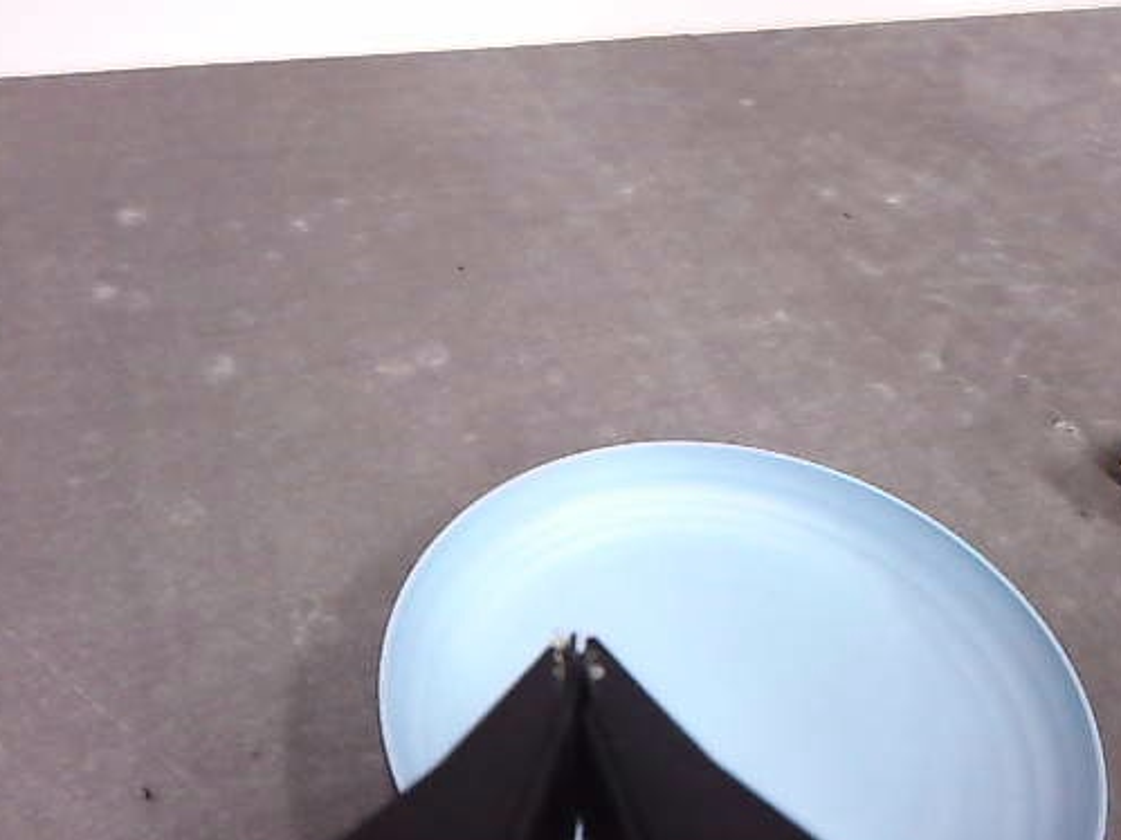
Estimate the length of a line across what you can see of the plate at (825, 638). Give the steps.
True size: about 20.0 cm
Edges: (405, 588), (1089, 705)
Size in pixels = sqrt((1089 - 405)^2 + (705 - 588)^2) = 694 px
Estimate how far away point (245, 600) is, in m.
0.328
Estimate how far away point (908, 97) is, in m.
0.725
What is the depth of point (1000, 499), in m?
0.399
